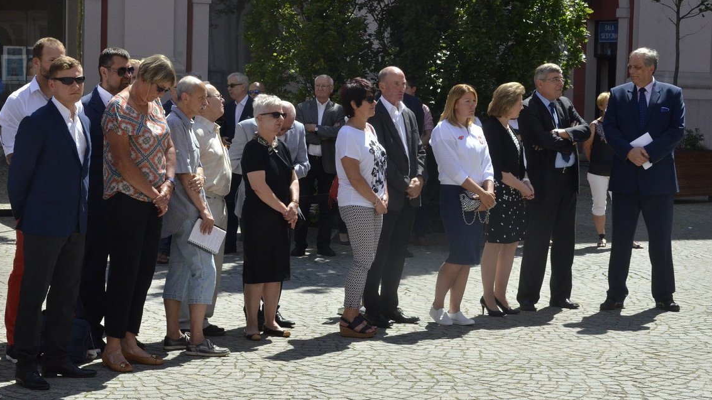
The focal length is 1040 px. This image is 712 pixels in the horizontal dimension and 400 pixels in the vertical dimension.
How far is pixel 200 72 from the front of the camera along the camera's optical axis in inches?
787

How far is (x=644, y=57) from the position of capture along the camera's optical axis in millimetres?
8487

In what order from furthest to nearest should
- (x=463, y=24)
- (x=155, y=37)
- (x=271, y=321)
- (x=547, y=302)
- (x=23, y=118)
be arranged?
(x=155, y=37) > (x=463, y=24) > (x=547, y=302) > (x=271, y=321) > (x=23, y=118)

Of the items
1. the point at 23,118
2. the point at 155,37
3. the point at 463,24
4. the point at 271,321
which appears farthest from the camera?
the point at 155,37

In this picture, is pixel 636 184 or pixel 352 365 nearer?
pixel 352 365

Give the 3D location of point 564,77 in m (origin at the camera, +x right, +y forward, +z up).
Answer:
(2.45, 12.19, 1.44)

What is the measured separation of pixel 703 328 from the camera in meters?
7.61

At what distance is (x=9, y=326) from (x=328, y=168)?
5.27 metres

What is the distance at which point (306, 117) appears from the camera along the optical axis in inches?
445

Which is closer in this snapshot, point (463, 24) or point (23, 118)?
point (23, 118)

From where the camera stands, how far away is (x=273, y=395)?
18.7 ft

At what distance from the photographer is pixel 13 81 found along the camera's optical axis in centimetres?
2059

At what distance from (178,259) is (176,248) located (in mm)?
71

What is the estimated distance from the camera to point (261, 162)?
7118mm

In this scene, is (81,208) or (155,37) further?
(155,37)

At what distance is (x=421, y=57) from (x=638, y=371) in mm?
6284

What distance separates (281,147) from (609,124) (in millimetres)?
2953

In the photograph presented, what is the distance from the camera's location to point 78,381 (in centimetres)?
592

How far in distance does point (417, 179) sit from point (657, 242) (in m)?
2.24

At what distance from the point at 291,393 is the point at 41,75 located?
2.54 m

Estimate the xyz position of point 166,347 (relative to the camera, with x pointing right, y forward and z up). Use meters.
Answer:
(-1.23, 6.78, -0.96)

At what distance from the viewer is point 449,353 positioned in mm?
6766

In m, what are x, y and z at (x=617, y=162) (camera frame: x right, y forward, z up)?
(2.20, 8.71, 0.32)
